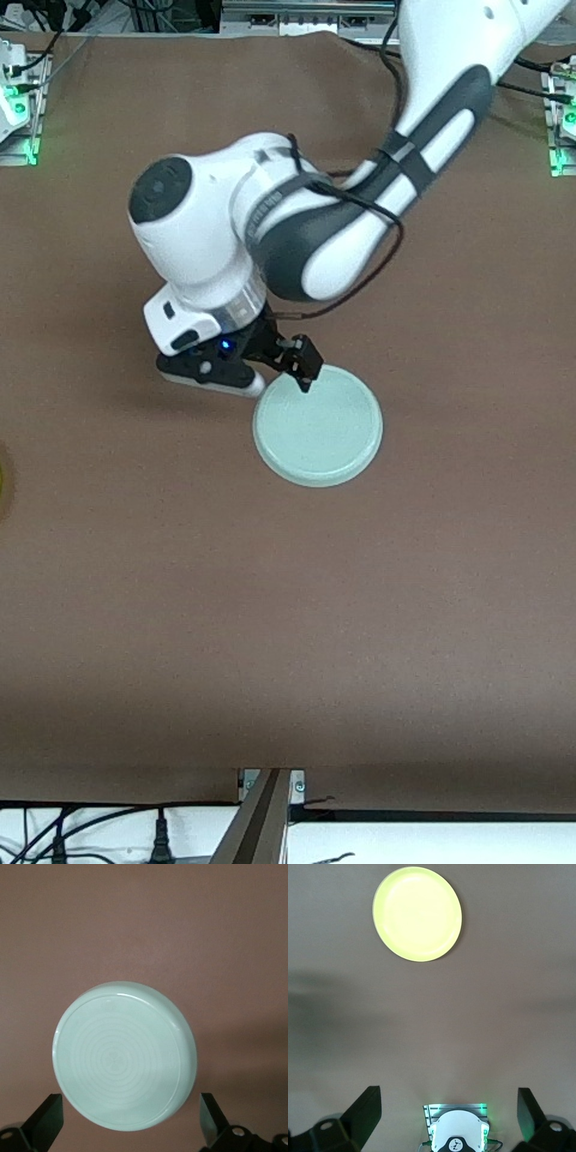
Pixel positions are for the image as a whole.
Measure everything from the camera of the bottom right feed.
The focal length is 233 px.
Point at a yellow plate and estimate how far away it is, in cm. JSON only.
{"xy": [417, 914], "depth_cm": 49.2}
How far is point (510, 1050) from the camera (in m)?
0.621
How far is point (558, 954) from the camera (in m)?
0.518
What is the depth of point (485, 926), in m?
0.500
